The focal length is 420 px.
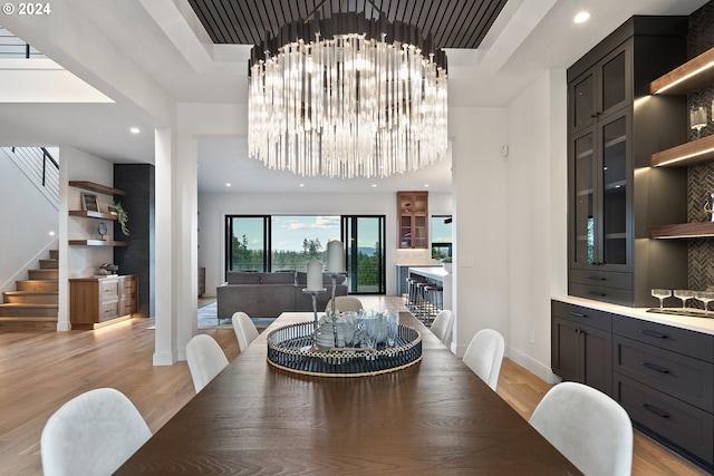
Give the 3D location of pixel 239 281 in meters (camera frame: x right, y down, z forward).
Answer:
(-2.01, 0.74, 7.25)

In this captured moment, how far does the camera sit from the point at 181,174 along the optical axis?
4543 millimetres

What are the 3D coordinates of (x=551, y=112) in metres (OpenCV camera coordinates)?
(1.70, -1.10, 3.71)

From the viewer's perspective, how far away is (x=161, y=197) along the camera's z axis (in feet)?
14.2

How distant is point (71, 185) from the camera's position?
6512mm

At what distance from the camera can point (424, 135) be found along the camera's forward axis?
225cm

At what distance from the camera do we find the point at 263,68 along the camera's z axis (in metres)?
2.12

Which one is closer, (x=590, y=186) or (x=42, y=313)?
(x=590, y=186)

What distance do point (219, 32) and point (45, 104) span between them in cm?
230

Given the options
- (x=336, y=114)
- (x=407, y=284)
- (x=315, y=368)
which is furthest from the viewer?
(x=407, y=284)

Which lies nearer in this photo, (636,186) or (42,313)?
(636,186)

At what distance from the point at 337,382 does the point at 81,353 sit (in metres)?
4.69

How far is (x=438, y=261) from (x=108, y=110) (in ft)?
26.7

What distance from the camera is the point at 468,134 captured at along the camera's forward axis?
4.66 metres

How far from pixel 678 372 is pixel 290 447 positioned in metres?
2.29

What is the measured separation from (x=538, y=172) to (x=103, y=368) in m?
4.67

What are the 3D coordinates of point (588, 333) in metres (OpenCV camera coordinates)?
(1.68, 0.70, 3.09)

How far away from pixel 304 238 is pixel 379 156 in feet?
29.6

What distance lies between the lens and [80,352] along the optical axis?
4969mm

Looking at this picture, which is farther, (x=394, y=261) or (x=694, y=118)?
(x=394, y=261)

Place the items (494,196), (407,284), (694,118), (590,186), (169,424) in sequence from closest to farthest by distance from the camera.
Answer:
(169,424), (694,118), (590,186), (494,196), (407,284)

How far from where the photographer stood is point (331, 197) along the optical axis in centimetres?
1115

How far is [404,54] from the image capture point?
2012 mm
